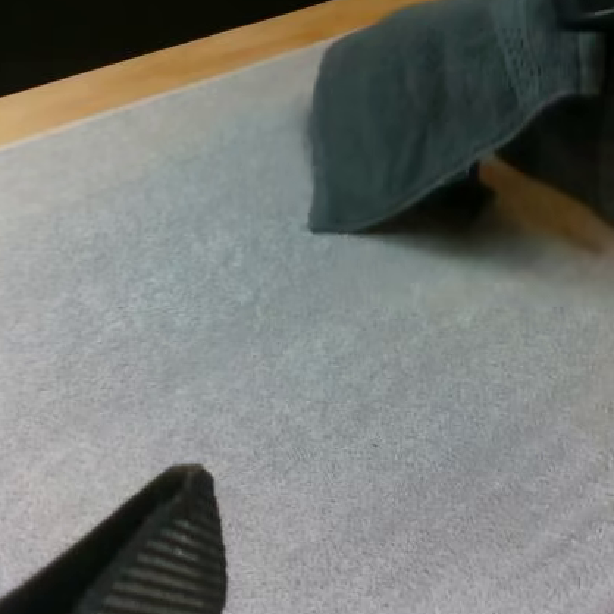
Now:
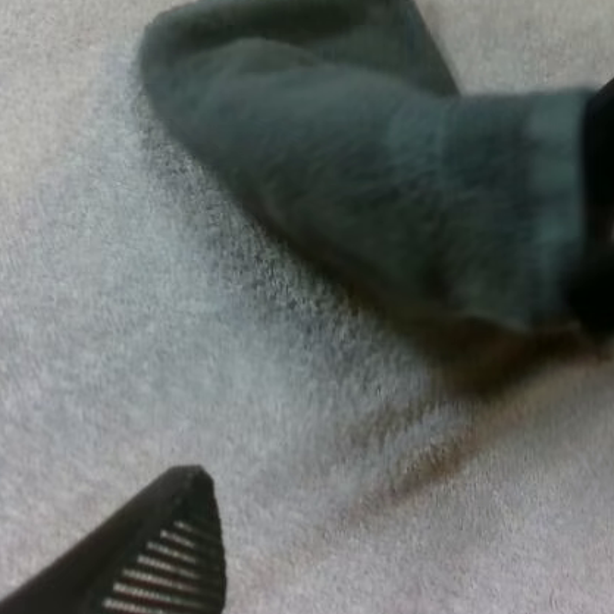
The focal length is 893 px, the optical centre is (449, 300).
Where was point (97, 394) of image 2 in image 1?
out of view
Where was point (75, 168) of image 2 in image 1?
hidden
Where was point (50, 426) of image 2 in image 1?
out of view
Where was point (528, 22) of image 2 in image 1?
[562, 307]
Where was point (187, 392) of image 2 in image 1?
out of view
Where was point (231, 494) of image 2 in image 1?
out of view
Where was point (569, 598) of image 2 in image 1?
out of view
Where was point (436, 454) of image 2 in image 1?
out of view
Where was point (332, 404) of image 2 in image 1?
out of view
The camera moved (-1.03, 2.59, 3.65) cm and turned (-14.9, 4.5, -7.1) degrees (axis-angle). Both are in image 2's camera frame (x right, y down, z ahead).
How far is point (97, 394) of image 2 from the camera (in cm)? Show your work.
Same point in image 1: out of view, so can't triangulate
Depth ≈ 36.9 cm
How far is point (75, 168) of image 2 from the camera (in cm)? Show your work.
Same point in image 1: hidden, so can't triangulate
Depth ≈ 41.1 cm
